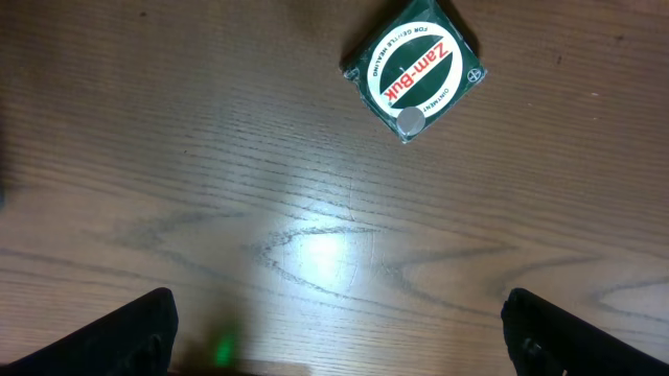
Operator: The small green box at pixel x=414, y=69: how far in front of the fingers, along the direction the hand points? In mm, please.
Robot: 136
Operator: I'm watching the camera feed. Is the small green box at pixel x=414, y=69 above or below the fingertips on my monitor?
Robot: above
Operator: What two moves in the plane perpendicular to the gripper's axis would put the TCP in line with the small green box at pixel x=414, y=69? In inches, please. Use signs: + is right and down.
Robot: (+1.8, -1.9)
